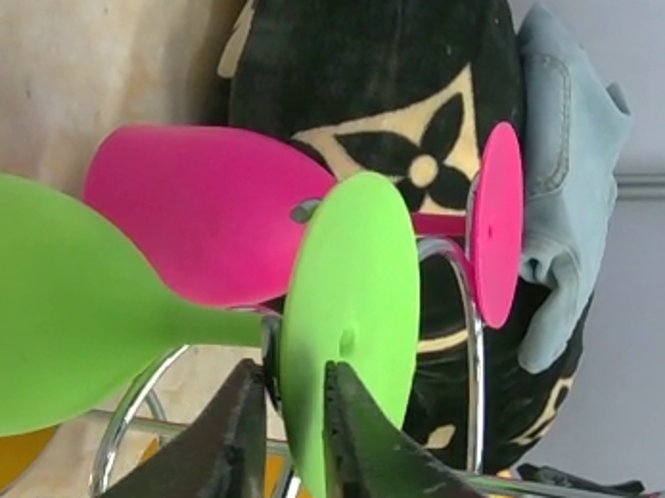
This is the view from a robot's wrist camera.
1. what is distance of pixel x=457, y=148 to the camera
Use mm. Format: JSON
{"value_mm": 473}
2. Say which is more distant from the camera: pixel x=244, y=207 or pixel x=6, y=156. Format: JSON
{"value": "pixel x=6, y=156"}
3. Under 200 millimetres from the camera, pixel x=566, y=150? Format: JSON
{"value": false}
4. Please tell me the depth of pixel x=537, y=56 as seen from the camera. Use mm. Format: JSON
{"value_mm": 586}
5. What's the camera's distance to pixel x=242, y=165? Use mm. Format: JSON
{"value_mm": 309}
6. Pixel x=537, y=56 from pixel x=587, y=359, distance? Use mm. Format: JSON
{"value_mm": 608}
